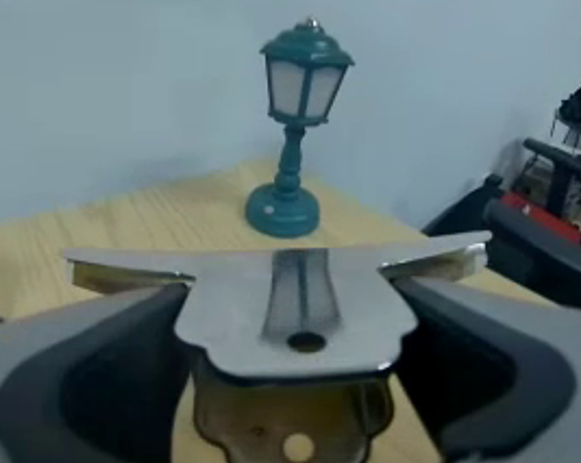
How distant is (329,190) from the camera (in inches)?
14.91

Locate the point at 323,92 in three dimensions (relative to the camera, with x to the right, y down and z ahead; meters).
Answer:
(0.026, -0.104, 0.234)

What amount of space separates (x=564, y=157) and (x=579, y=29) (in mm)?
1517

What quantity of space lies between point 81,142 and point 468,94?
882 millimetres

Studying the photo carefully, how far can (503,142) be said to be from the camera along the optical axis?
114.6cm

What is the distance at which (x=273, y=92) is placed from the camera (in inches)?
9.27

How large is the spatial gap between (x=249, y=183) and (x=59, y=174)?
0.213 metres

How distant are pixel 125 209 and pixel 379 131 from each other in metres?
0.481

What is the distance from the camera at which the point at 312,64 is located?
207 millimetres

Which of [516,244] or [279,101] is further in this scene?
[516,244]

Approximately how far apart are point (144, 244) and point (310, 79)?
190mm

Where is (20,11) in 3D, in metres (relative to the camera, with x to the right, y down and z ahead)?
(-0.249, -0.176, 0.197)

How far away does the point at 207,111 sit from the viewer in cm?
37.3

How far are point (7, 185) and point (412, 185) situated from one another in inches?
31.27

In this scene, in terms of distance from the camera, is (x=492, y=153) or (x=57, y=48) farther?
(x=492, y=153)

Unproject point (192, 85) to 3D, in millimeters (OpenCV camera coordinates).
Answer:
(-114, -162, 341)

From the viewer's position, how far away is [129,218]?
293 millimetres

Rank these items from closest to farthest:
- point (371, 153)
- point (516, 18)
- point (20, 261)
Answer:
1. point (20, 261)
2. point (371, 153)
3. point (516, 18)

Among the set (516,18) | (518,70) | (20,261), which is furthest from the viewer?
(518,70)

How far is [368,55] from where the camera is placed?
18.77 inches

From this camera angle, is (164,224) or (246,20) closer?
(164,224)

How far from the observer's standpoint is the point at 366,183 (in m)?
0.667

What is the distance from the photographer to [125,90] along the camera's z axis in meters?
0.301
